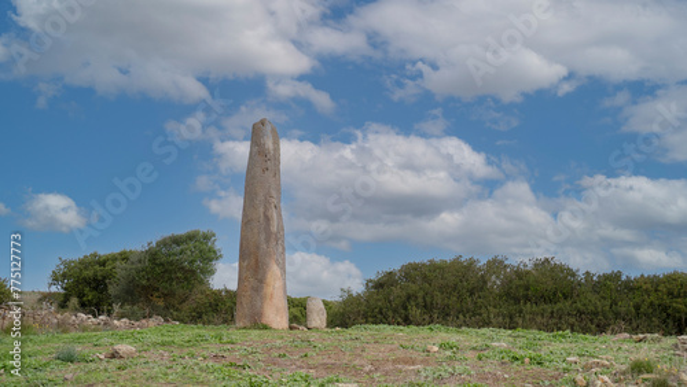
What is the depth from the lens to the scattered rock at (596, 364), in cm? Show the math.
Edge pixels: (583, 365), (611, 363)
Real size parallel to the image plane ≈ 42.2 cm
Apparent size = √((611 − 583)² + (365 − 363)²) = 28 px
Focal length ≈ 570 px
Distance from the camera = focal length × real size / apparent size = 570 × 42.2 / 28 = 859.1 cm
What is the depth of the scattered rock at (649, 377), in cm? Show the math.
Edge pixels: (637, 377), (659, 376)
Real size parallel to the image plane ≈ 28.4 cm
Apparent size = √((659 − 637)² + (377 − 376)²) = 22 px
Distance from the camera = focal length × real size / apparent size = 570 × 28.4 / 22 = 735.8 cm
